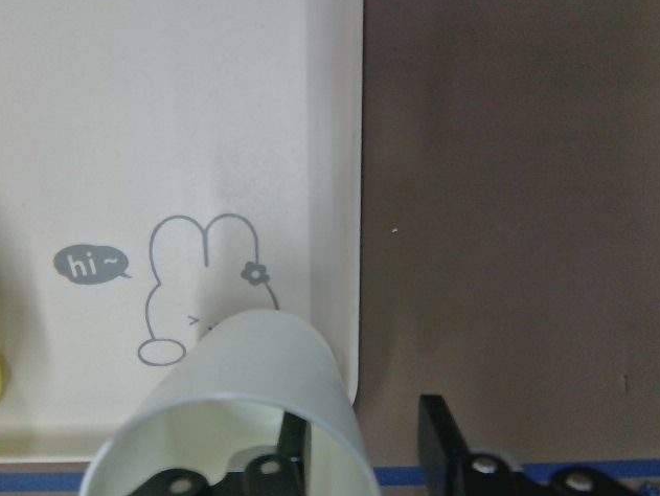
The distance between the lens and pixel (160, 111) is eighteen centimetres.
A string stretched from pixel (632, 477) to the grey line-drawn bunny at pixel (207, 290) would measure twenty-one centimetres.
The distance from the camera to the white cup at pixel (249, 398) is twelve centimetres.
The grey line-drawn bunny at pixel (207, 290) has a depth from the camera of nineteen centimetres.
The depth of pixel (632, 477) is twenty-two centimetres.
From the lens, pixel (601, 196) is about nineteen centimetres away.
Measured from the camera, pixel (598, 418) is twenty-two centimetres away.
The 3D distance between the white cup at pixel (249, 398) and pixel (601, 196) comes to sixteen centimetres.
